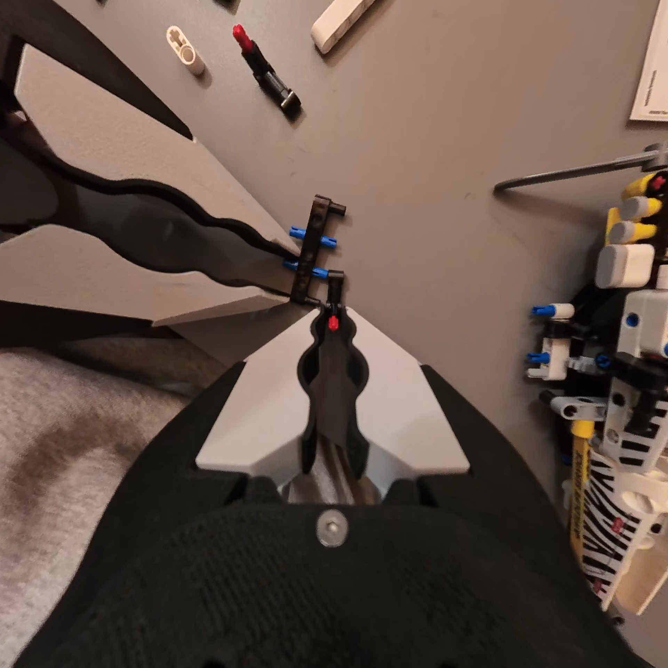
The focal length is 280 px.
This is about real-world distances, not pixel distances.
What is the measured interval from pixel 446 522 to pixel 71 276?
11.9cm

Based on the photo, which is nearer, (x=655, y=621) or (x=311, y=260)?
(x=311, y=260)

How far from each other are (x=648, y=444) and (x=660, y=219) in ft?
0.263

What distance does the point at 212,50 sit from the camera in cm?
12.9

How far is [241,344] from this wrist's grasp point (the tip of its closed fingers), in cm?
6.0

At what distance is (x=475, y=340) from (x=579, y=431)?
0.192ft

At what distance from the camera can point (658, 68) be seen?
116 mm

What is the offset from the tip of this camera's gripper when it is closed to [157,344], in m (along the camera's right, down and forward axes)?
(-0.112, 0.021, 0.024)

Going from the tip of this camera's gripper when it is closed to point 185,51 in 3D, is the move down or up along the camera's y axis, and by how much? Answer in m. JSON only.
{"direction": "up", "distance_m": 0.111}

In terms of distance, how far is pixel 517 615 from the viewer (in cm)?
4.1

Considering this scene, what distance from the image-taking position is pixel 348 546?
1.87 inches

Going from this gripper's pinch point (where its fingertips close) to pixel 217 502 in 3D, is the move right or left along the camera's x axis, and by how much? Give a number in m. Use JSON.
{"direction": "left", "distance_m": 0.024}

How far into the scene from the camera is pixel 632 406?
0.100 metres

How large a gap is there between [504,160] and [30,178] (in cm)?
20.1

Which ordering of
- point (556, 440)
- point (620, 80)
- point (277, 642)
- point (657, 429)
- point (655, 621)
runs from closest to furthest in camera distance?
point (277, 642) < point (657, 429) < point (620, 80) < point (556, 440) < point (655, 621)

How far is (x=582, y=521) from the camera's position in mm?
138

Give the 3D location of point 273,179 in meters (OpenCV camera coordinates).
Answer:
(-0.030, -0.078, 0.141)

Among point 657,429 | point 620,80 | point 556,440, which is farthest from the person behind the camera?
point 556,440

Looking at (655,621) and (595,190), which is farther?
(655,621)

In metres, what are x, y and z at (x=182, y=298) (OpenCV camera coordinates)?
(-0.059, -0.014, 0.109)

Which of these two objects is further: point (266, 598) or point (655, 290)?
point (655, 290)

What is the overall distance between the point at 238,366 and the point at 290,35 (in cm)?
14.8

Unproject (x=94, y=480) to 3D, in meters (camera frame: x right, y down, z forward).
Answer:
(-0.104, 0.064, 0.122)

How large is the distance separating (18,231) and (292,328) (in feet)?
0.296

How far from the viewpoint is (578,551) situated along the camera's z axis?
0.474 feet

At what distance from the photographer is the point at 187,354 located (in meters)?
0.187

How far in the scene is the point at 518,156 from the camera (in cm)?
13.0
